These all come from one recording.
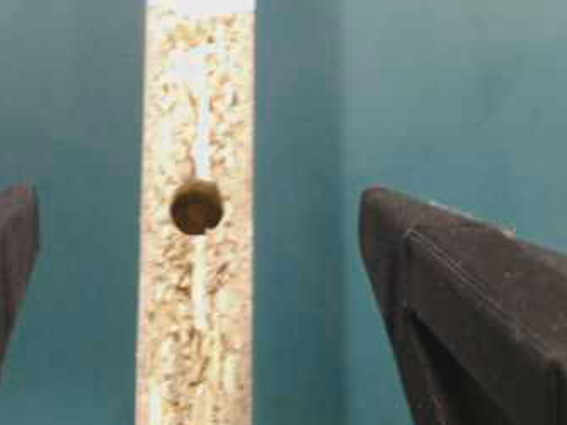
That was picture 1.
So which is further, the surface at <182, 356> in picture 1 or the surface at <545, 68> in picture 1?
The surface at <545, 68> in picture 1.
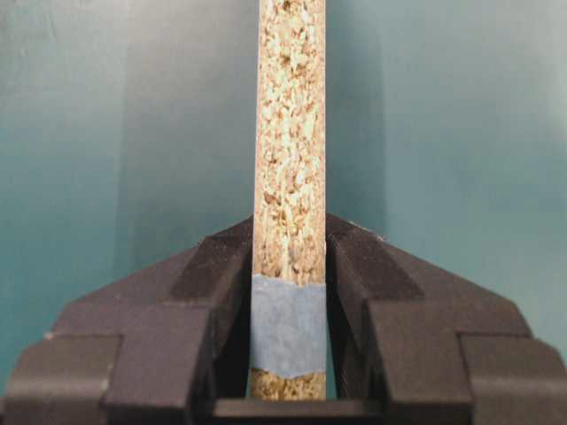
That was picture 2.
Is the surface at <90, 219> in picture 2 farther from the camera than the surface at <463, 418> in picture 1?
Yes.
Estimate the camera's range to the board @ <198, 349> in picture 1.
14.9 cm.
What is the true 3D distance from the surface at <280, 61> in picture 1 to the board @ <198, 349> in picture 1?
8.0 cm.
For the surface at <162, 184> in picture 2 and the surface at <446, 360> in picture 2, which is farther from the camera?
The surface at <162, 184> in picture 2.
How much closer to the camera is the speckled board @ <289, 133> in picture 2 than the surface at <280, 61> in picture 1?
8.7 cm.
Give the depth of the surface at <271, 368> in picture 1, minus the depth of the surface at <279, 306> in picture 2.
8.4 cm.
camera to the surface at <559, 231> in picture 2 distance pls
18.0 cm.
